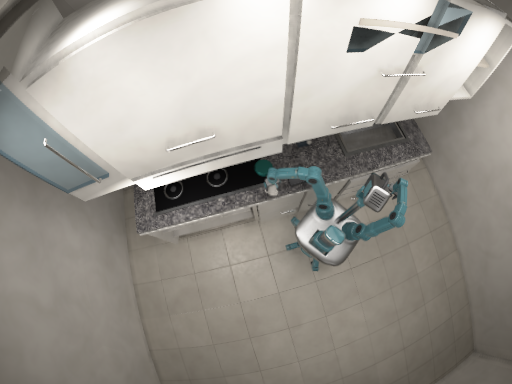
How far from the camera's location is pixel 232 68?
67.7 centimetres

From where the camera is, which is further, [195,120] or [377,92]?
[377,92]

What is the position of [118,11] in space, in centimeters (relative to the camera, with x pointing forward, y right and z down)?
(41.6, -39.1, -51.4)

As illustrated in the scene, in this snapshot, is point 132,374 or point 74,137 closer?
point 74,137

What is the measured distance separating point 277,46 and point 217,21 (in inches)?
8.65

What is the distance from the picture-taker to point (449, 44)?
64.3cm

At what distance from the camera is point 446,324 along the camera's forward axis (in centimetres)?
199.3

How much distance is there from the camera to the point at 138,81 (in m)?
0.601

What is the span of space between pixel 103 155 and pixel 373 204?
4.173 feet

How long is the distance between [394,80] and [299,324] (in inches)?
97.37

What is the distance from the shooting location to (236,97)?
0.814 meters

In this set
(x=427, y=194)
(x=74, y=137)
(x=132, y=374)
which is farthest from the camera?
(x=427, y=194)

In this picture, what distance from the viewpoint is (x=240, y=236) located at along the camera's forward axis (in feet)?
8.655

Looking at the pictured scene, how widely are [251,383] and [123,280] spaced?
1.975 meters

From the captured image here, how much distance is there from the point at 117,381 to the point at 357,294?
2.804 meters

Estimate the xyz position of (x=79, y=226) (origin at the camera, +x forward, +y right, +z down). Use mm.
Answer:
(1803, -1791, 350)

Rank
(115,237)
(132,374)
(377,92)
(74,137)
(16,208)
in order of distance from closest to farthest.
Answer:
(74,137), (377,92), (16,208), (132,374), (115,237)

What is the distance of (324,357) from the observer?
2076 millimetres

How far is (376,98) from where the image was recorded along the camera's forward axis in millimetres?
1006

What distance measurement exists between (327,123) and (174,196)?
53.59 inches

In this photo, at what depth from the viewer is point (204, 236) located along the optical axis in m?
2.659

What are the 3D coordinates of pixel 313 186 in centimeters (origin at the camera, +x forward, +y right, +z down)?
(145.9, 37.7, -3.6)

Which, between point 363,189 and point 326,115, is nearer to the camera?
point 326,115
